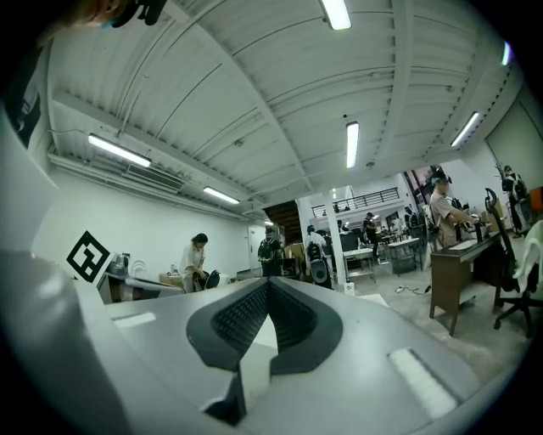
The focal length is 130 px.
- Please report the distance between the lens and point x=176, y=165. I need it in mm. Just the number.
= 2187
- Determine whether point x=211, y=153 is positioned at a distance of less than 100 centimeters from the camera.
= No
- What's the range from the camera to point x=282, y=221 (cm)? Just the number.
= 501.3
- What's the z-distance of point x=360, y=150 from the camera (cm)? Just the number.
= 229.7
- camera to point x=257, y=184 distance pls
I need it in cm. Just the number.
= 342.4
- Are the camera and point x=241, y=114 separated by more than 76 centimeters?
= Yes
